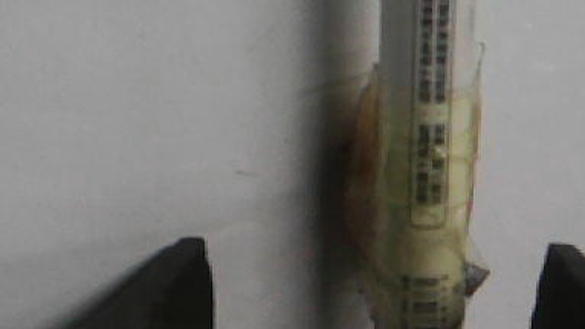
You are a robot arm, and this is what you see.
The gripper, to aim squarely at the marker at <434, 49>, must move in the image up.
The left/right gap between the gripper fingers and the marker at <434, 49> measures 0.8 cm right.
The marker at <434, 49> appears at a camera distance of 10.2 cm.
